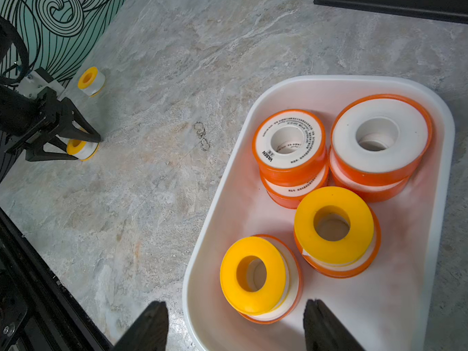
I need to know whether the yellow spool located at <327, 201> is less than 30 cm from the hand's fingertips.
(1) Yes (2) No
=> 1
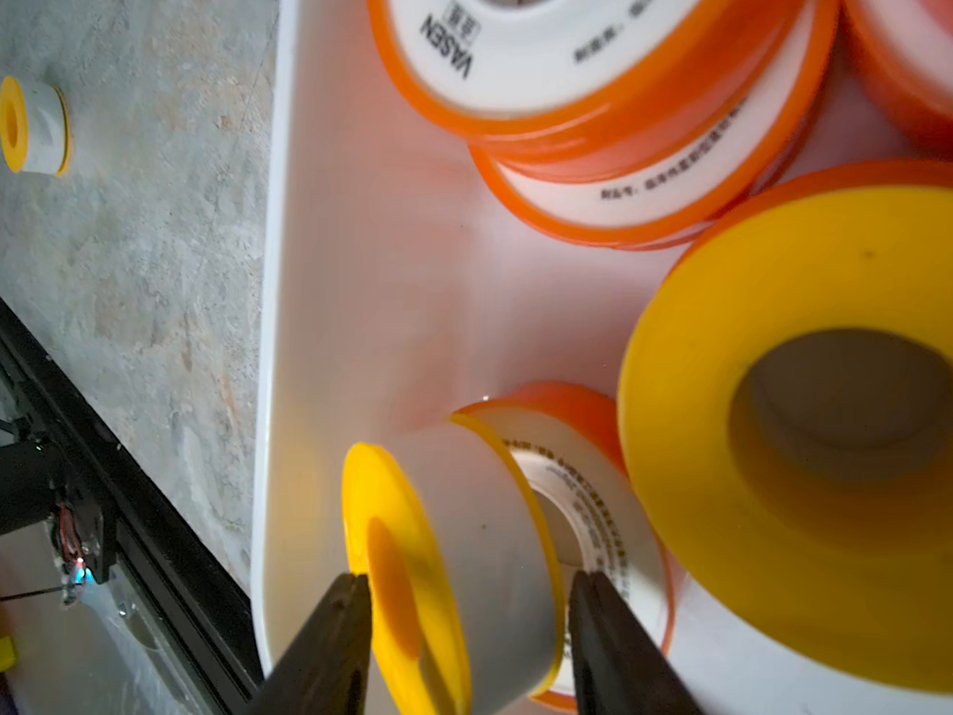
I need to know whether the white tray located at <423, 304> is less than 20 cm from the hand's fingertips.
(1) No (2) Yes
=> 2
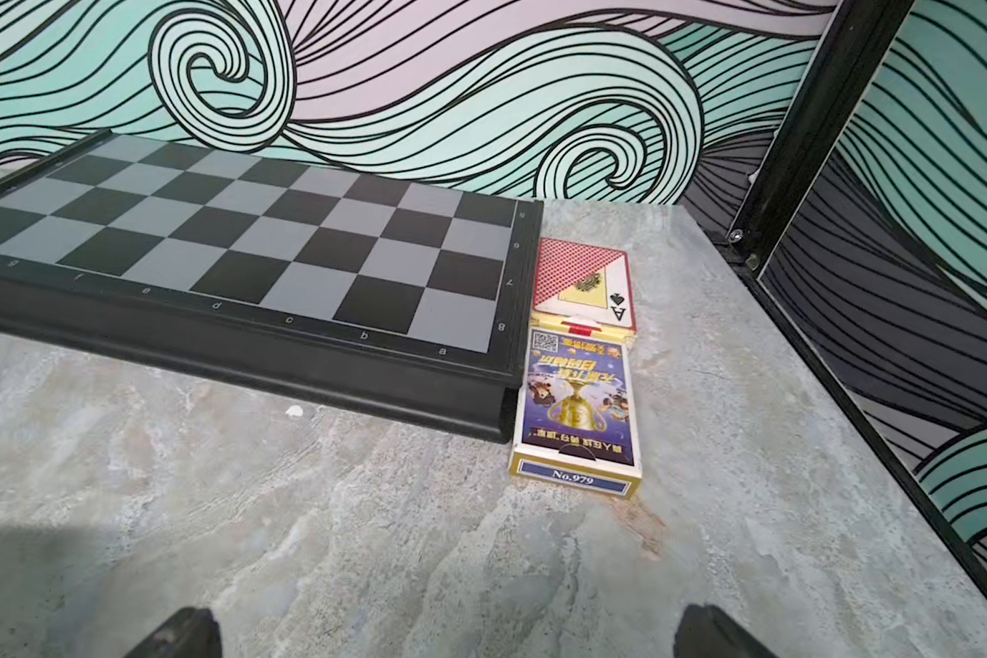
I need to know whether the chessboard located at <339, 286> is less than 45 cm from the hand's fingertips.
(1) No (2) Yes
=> 2
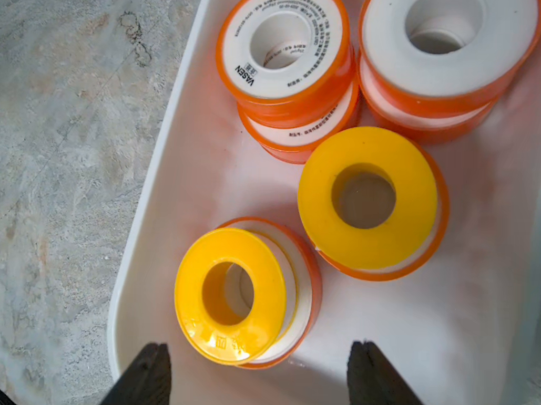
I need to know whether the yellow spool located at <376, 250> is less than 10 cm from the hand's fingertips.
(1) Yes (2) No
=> 1
